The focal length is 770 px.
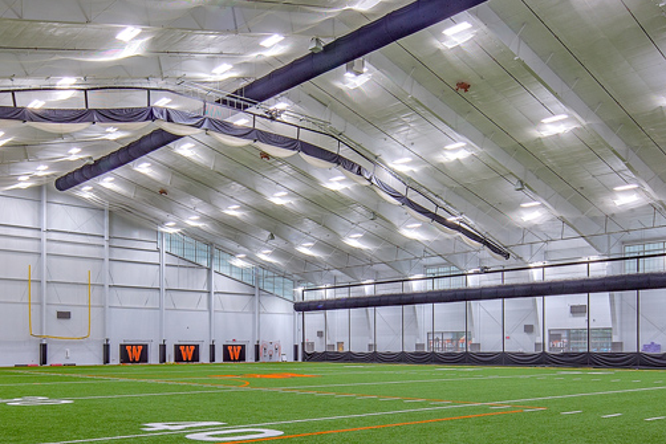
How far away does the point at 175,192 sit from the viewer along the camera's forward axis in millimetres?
44075

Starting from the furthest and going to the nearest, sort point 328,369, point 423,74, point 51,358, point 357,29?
1. point 51,358
2. point 328,369
3. point 423,74
4. point 357,29

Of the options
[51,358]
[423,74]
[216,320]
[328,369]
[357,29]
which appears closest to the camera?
[357,29]

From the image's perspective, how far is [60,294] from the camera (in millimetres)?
45807

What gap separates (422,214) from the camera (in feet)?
120

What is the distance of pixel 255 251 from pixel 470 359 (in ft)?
52.5

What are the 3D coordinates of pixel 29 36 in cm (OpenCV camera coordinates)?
(-765, -468, 1866)

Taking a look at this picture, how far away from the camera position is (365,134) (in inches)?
1282

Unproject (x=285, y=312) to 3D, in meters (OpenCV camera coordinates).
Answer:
(-3.59, 6.60, 58.09)

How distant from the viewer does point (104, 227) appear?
1887 inches

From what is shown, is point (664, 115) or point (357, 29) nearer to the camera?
point (357, 29)

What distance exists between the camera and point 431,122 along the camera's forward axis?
1180 inches

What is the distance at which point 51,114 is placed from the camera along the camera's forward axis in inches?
943

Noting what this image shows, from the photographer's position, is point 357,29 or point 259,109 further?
point 259,109

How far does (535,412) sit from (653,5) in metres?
13.0

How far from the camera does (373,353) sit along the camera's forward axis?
52.6 m

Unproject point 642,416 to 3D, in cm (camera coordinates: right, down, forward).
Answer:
(482, 301, 1279)

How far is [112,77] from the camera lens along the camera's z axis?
23.5 metres

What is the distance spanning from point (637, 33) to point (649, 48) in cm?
87

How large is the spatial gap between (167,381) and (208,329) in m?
30.1

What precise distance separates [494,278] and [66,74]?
95.5ft

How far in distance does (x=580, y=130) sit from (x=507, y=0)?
8.55 m

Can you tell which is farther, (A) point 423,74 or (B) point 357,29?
(A) point 423,74
